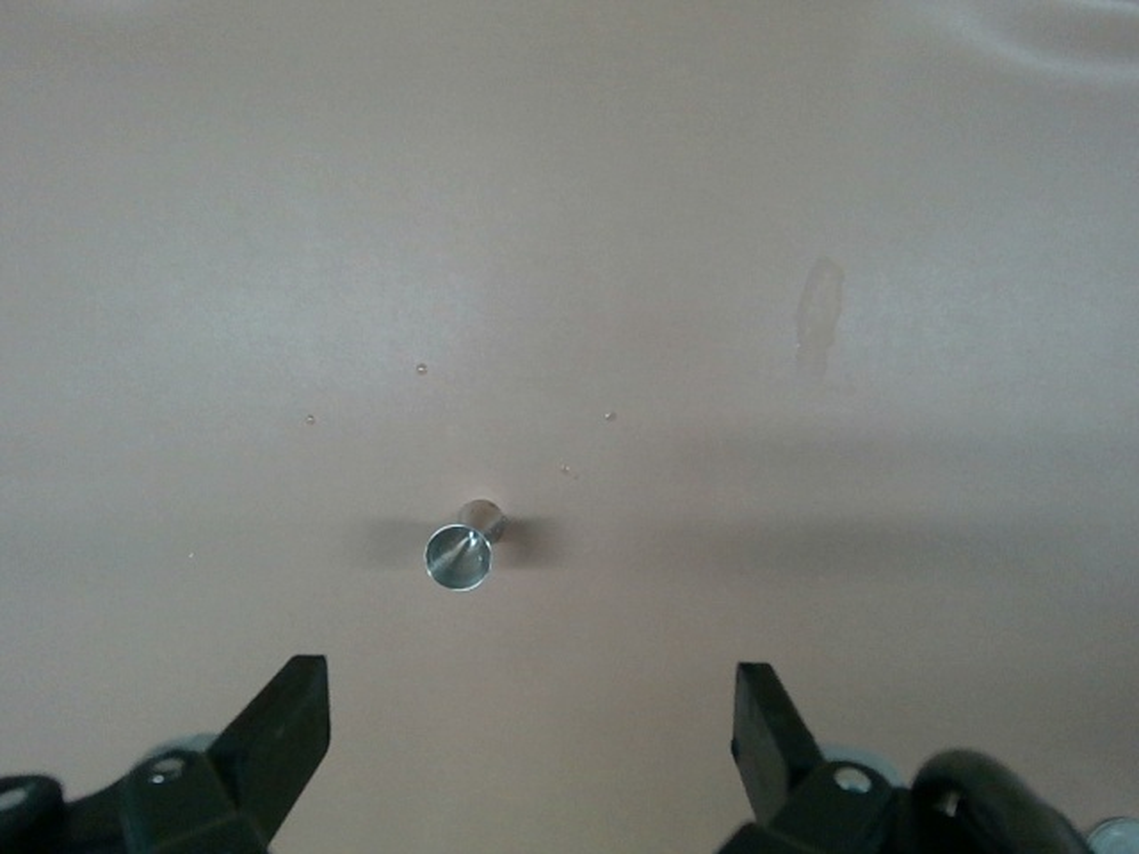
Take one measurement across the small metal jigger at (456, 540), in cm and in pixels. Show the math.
Actual size ≈ 4.3 cm
Opposite edges: (435, 533), (490, 552)
Size in the image = √((490 - 435)² + (552 - 533)²) = 58 px
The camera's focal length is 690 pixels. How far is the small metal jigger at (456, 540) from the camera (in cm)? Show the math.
Distance from the camera = focal length · actual size / size in the image = 690 · 4.3 / 58 = 51.2 cm
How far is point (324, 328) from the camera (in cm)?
58.6
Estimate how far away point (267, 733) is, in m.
0.229
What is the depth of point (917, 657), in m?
0.617
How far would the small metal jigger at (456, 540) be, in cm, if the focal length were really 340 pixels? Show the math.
Distance from the camera = focal length · actual size / size in the image = 340 · 4.3 / 58 = 25.2 cm
